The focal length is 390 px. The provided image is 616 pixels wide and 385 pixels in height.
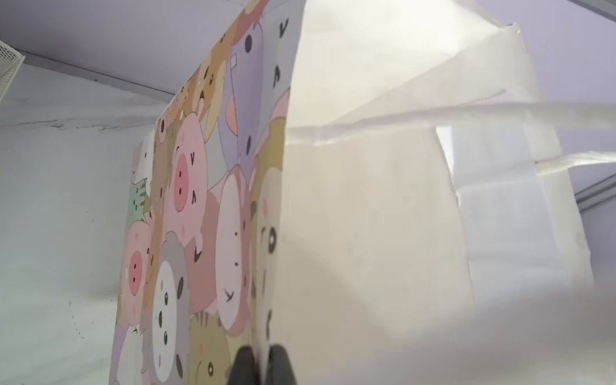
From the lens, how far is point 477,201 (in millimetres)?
234

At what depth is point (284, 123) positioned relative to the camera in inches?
3.50

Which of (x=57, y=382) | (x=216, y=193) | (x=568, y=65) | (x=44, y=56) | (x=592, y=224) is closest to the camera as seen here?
(x=216, y=193)

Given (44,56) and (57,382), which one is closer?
(57,382)

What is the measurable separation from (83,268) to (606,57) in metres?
0.767

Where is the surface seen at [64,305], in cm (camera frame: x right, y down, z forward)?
(-28.3, 12.1, 43.4)

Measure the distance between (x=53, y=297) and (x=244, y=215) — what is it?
0.442 metres

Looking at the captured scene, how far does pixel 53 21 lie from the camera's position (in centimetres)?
50.7

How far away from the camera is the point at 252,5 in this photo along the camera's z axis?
0.365 feet

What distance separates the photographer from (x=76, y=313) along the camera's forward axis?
437 mm

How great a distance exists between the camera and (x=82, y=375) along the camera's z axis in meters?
0.418

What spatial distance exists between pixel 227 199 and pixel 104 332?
1.364ft

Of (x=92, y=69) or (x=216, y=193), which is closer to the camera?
(x=216, y=193)

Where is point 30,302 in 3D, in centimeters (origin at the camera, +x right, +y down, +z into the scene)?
(-31.5, 11.6, 42.0)

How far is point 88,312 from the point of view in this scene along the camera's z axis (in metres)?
0.442

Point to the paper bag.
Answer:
(368, 227)

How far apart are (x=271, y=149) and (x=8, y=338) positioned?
0.465m

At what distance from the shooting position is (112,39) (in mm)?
537
